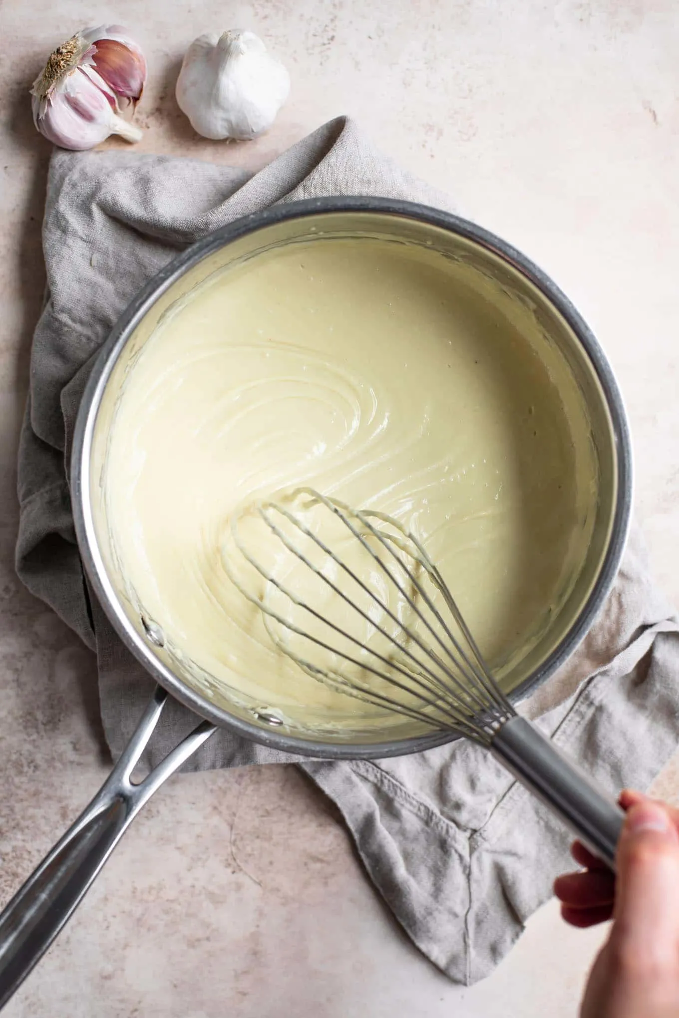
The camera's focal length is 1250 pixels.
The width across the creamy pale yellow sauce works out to 8 inches.
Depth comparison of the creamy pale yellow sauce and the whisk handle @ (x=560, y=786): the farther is the creamy pale yellow sauce.
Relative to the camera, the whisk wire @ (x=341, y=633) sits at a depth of 19 inches.
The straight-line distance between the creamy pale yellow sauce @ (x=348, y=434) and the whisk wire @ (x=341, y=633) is 4 inches.
